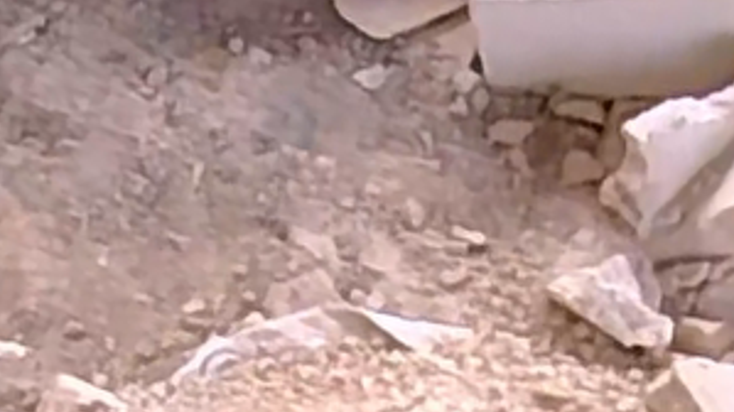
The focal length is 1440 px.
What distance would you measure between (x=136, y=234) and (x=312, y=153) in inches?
4.97

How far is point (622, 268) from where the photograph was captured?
818 mm

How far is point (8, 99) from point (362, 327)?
1.145 feet

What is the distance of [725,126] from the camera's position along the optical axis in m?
0.829

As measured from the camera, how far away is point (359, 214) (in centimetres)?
89.9

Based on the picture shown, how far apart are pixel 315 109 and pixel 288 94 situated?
0.080 ft

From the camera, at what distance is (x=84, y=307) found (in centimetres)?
89.1

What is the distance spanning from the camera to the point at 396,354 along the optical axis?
80.4cm

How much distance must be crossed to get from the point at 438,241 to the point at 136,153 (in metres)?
0.223

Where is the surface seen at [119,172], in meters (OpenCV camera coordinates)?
(-0.165, -0.022, 0.956)

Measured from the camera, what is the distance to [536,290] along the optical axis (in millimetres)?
846

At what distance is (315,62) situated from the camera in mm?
1002

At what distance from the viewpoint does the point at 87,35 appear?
3.443 ft

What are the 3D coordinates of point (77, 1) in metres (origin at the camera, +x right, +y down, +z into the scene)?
(-0.214, -0.151, 1.073)

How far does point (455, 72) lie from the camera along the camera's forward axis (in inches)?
37.83

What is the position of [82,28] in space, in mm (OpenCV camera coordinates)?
(-207, -129, 1054)
